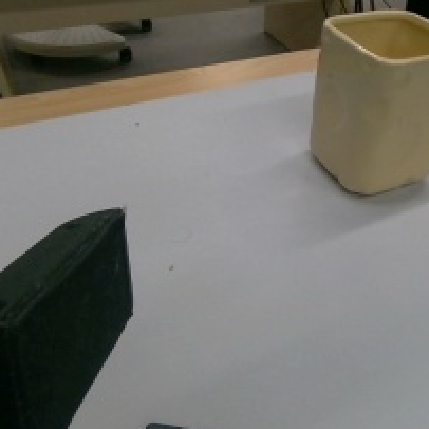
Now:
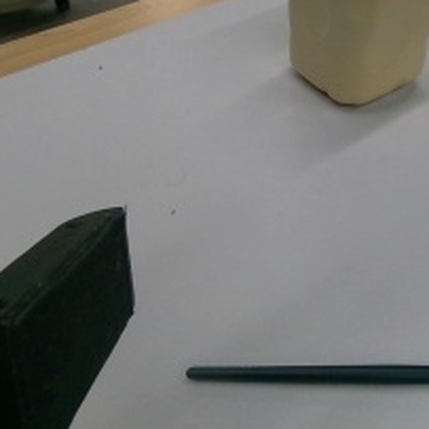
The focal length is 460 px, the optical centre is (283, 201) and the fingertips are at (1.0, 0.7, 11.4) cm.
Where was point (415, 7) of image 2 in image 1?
[427, 115]
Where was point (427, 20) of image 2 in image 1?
out of view
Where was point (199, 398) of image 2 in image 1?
out of view
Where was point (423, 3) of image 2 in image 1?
out of view
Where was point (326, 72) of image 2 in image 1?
[339, 160]
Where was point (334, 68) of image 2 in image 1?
[347, 158]
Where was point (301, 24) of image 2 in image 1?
[321, 114]
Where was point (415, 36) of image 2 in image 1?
[426, 141]
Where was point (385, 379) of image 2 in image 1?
out of view
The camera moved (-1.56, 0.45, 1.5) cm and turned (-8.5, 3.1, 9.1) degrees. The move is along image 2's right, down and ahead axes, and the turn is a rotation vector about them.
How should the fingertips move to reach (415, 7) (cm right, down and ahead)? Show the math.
Same point in image 1: (427, 115)
Lens distortion: small
Corrected for the turn = (427, 115) rotated by (8.5, -3.1, -9.1) degrees = (385, 23)
Parallax in x = 385 - 415 = -30 px
Pixels from centre = 385 - 283 = 102 px
Depth = (focal length * move right - pixels from centre * move ahead) / parallax = (460 * (-1.56) - 102 * 1.5) / (-30) = (-717.6 - 153) / (-30) = -870.6 / (-30) = 29.0 cm
Right of the camera = (x - centre x) * depth / focal length = (415 - 283) * 29.0 / 460 = 8.3 cm
Down from the camera = (y - centre y) * depth / focal length = (7 - 201) * 29.0 / 460 = -12.2 cm
From the fingertips = (right, down, depth) - fingertips = (8.3, -12.2, 29.0) - (1.0, 0.7, 11.4) = (7.3, -12.9, 17.6) cm
Would the fingertips close on that exact spot? no
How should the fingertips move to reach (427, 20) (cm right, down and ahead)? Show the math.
Same point in image 1: out of view, so can't triangulate
Depth by eye ≈ 30.0 cm
Right of the camera = (x - centre x) * depth / focal length = (427 - 283) * 30.0 / 460 = 9.4 cm
Down from the camera = (y - centre y) * depth / focal length = (20 - 201) * 30.0 / 460 = -11.8 cm
From the fingertips = (right, down, depth) - fingertips = (9.4, -11.8, 30.0) - (1.0, 0.7, 11.4) = (8.4, -12.5, 18.6) cm
Would the fingertips close on that exact spot? no
